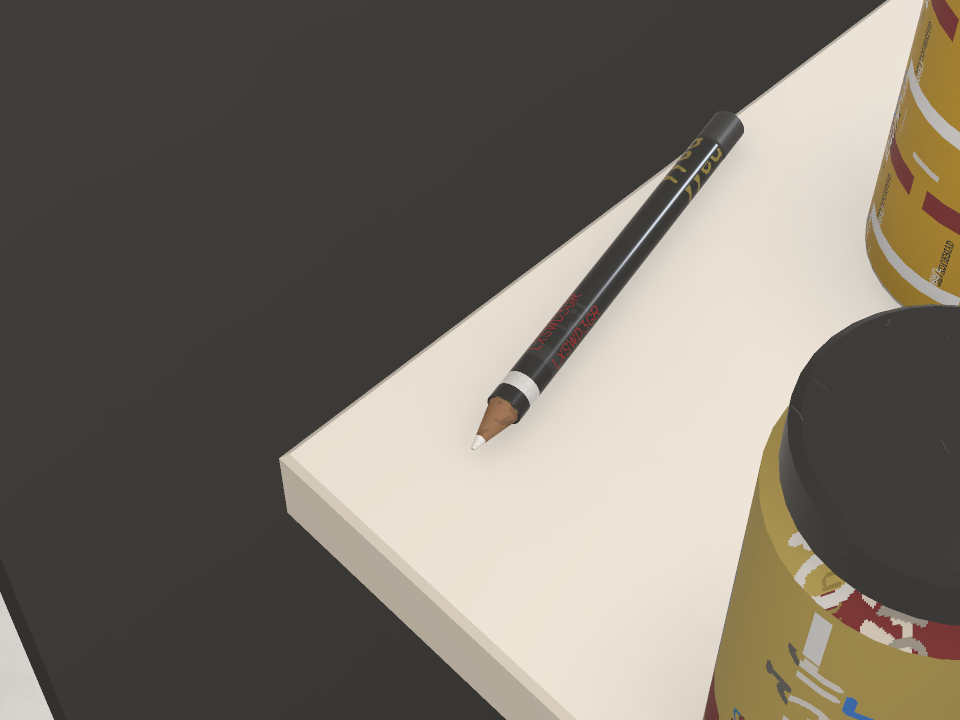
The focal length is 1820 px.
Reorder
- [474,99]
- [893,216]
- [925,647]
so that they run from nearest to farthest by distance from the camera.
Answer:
[925,647]
[893,216]
[474,99]

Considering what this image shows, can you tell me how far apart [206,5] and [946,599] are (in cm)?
45.2

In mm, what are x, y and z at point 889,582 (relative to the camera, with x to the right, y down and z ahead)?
(65, 35, 289)

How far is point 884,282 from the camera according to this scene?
48.3 cm

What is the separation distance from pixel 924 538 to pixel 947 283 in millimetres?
188

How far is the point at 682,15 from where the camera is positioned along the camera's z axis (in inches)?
36.85

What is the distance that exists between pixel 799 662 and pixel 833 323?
0.586ft

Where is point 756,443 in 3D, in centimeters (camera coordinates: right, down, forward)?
(7.0, 2.1, 46.0)

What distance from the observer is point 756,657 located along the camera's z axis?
13.22 inches

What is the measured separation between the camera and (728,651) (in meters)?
0.355

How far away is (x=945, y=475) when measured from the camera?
294mm

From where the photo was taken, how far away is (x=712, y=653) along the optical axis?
0.424 meters

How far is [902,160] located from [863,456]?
176 mm

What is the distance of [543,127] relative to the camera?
0.902 metres

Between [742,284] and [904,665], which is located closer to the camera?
[904,665]

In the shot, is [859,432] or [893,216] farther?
[893,216]

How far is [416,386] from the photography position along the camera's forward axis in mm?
470
